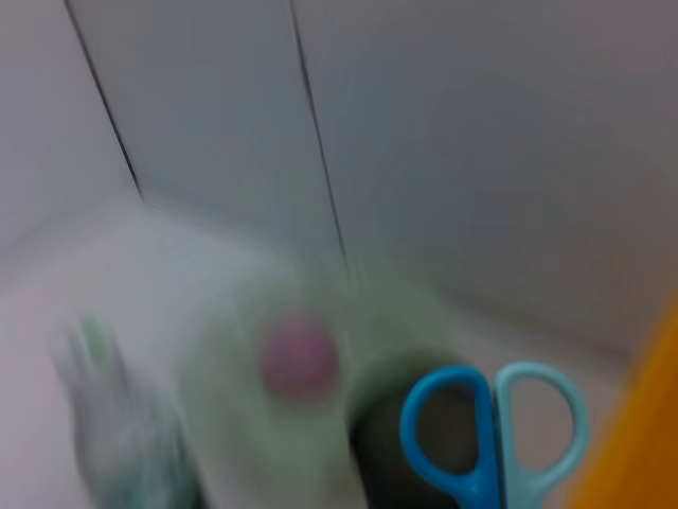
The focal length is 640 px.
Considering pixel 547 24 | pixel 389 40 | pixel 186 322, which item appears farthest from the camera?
pixel 186 322

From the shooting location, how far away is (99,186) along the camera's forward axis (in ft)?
2.883

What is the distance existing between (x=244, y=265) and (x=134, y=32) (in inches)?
11.34

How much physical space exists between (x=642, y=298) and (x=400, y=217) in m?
0.208

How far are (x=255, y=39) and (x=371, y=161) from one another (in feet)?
0.510

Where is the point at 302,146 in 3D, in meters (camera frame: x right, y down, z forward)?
(-0.042, -0.105, 0.616)

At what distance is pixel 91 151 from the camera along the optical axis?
0.859 meters

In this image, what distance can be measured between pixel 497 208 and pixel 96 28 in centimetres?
54.1

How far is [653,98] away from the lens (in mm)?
386

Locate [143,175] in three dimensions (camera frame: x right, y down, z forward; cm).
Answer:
(-27.7, -11.0, 88.2)

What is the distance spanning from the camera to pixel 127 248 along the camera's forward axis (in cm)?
87.3

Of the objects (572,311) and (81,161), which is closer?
(572,311)

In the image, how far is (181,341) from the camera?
2.198ft

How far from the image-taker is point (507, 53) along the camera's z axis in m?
0.428

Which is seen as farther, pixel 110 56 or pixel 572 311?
pixel 110 56

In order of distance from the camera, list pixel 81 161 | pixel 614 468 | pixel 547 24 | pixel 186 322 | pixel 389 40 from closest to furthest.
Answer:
pixel 614 468
pixel 547 24
pixel 389 40
pixel 186 322
pixel 81 161

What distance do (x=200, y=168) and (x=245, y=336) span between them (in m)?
0.271

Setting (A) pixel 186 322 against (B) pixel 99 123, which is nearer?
(A) pixel 186 322

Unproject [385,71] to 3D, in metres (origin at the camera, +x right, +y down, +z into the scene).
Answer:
(0.030, -0.144, 0.503)

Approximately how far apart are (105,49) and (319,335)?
1.513 ft

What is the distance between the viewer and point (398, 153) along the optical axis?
0.535 m

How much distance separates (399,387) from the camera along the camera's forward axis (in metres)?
0.391

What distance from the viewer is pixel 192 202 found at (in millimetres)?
824
